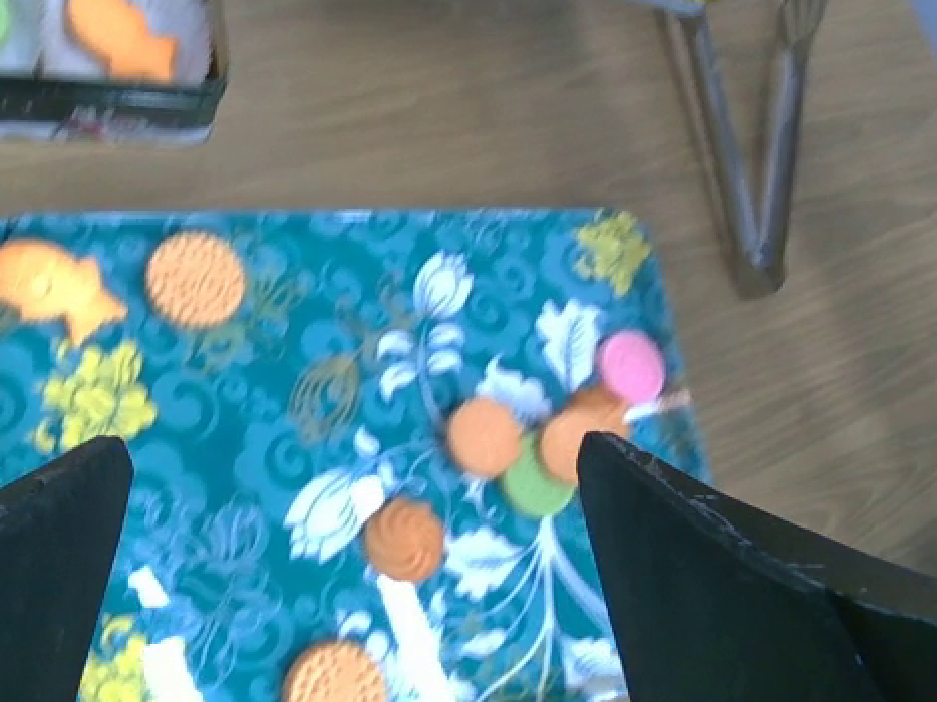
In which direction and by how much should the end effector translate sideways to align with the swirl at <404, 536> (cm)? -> The lateral shift required before the jaws line up with the swirl at <404, 536> is 2.4 cm right.
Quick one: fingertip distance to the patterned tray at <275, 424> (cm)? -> The gap from the gripper tips to the patterned tray at <275, 424> is around 24.2 cm.
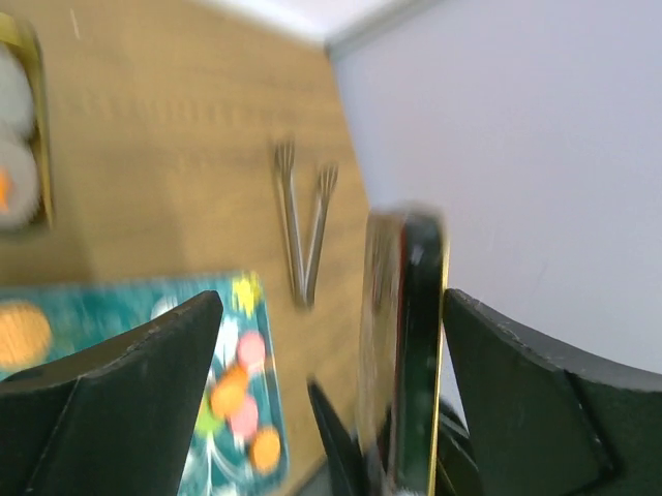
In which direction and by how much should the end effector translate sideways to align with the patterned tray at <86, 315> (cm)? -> The lateral shift required before the jaws line up with the patterned tray at <86, 315> is 22.9 cm left.
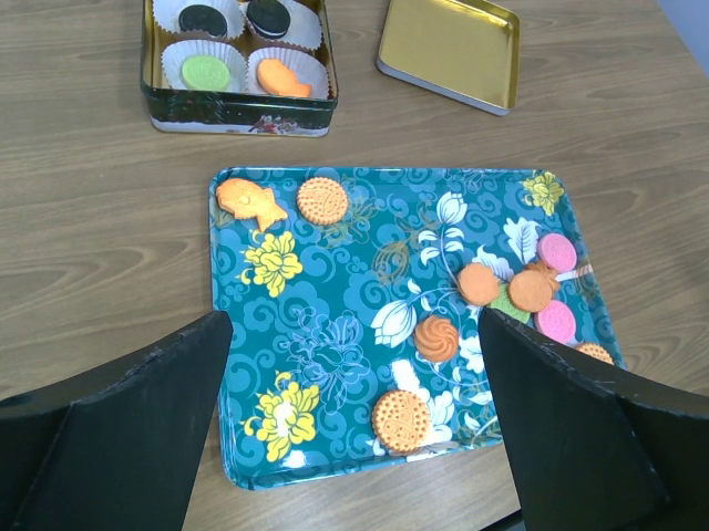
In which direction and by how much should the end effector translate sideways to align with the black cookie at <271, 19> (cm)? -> The lateral shift required before the jaws line up with the black cookie at <271, 19> is 8.9 cm left.
